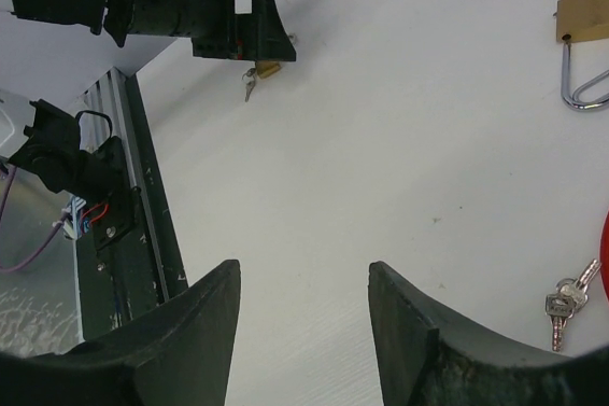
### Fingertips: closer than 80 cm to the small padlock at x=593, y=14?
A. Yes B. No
A

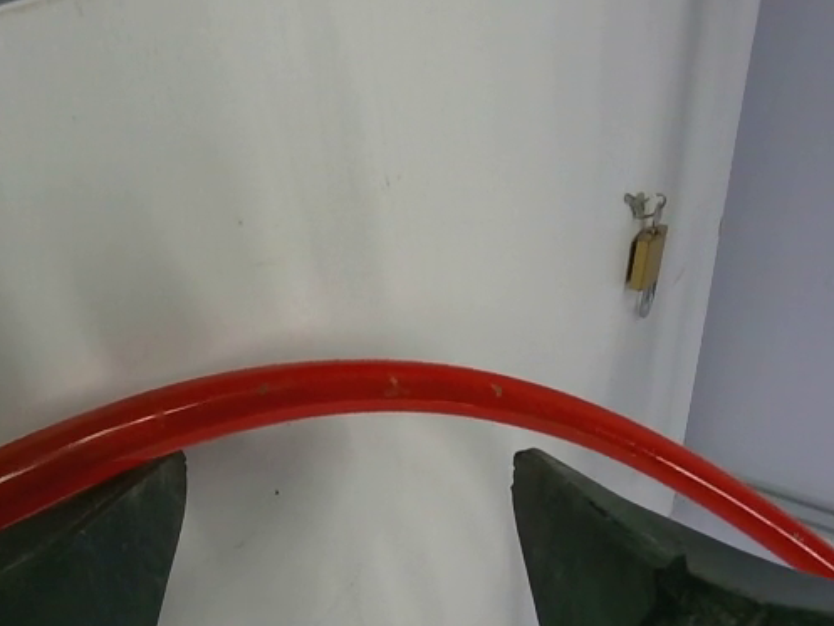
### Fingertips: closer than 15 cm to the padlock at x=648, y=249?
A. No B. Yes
A

